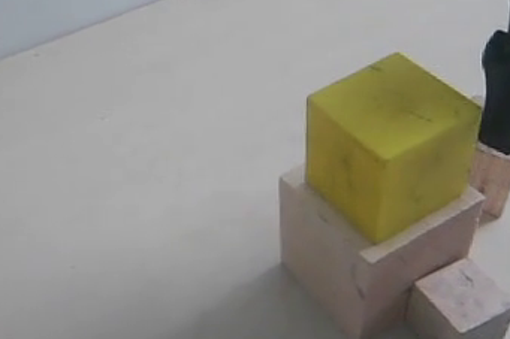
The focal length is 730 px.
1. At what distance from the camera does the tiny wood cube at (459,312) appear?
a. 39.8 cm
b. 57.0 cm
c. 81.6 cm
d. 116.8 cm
a
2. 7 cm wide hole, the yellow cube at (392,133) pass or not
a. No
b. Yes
a
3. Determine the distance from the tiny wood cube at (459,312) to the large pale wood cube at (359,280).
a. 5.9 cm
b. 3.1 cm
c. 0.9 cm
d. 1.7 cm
a
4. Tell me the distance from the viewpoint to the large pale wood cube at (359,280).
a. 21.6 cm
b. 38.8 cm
b
